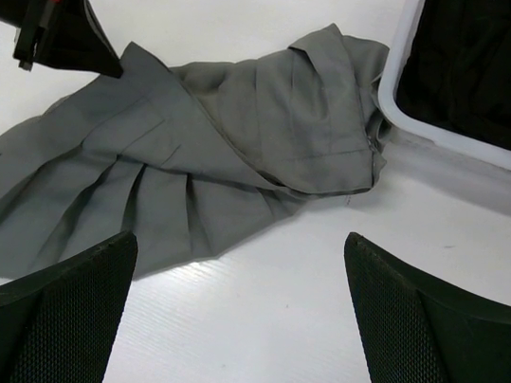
The fingertips would come level with the cloth @ (190, 156) after a forward move of 20.2 cm.
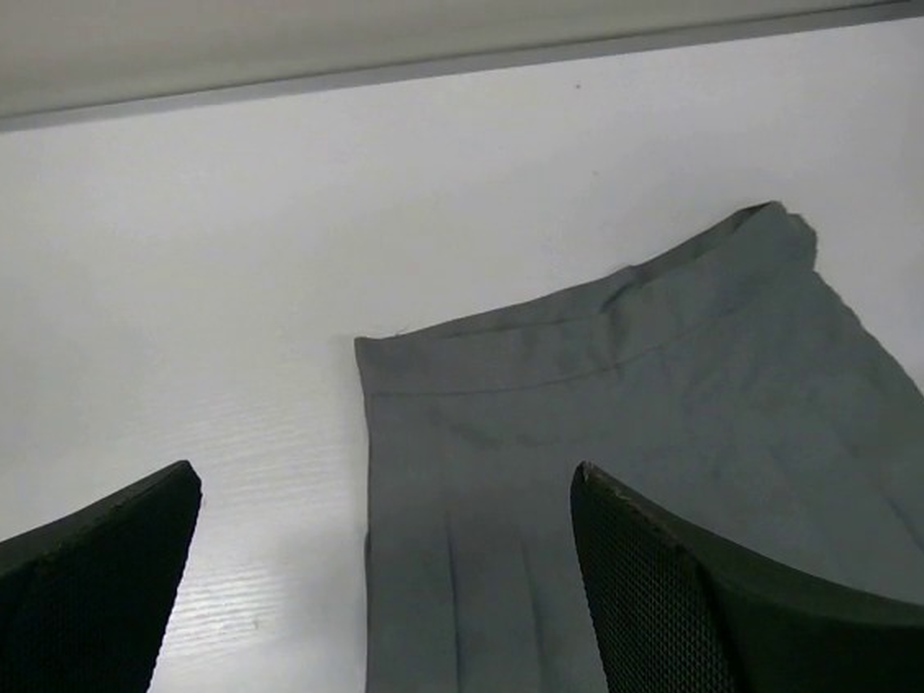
The fingertips would come level with the cloth @ (710, 372) after a forward move of 21.9 cm.
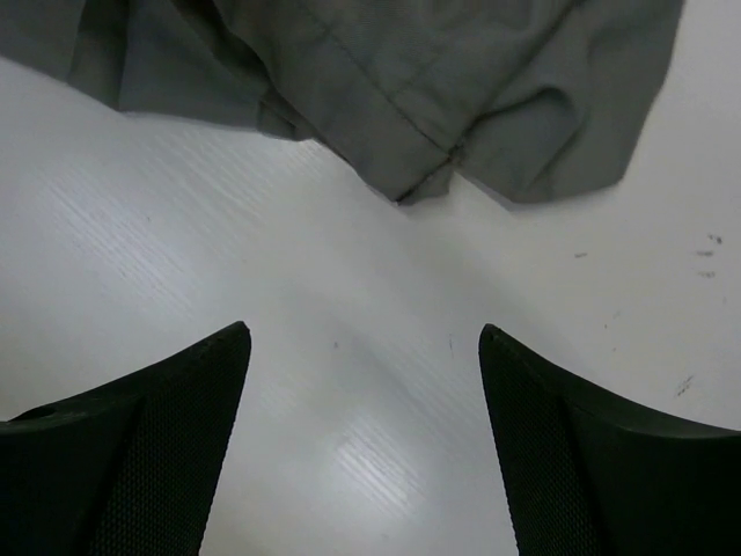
The fingertips would come level with the cloth @ (523, 95) after a forward move of 11.2 cm.
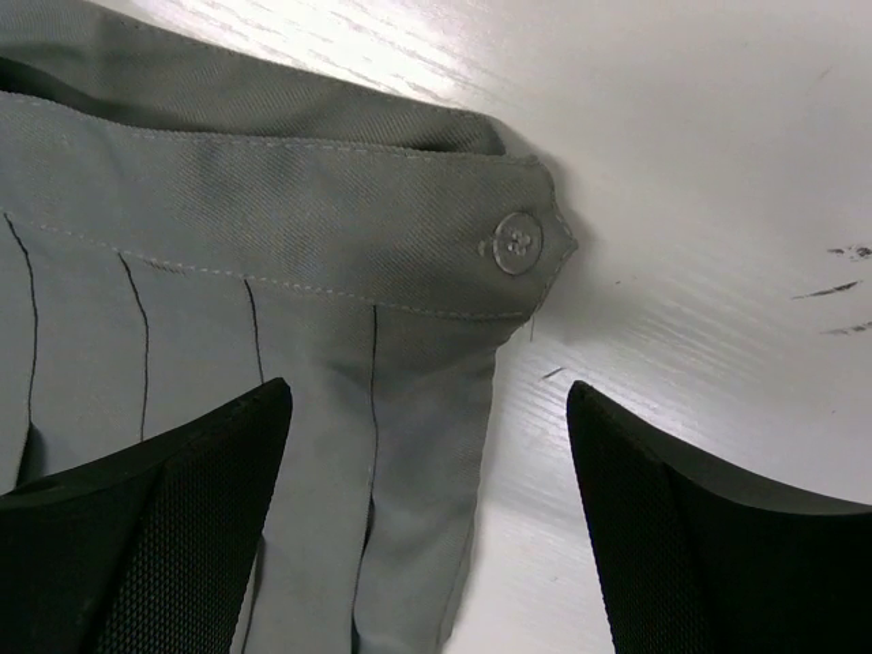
The fingertips would come level with the cloth @ (228, 221) after a forward move of 2.7 cm.
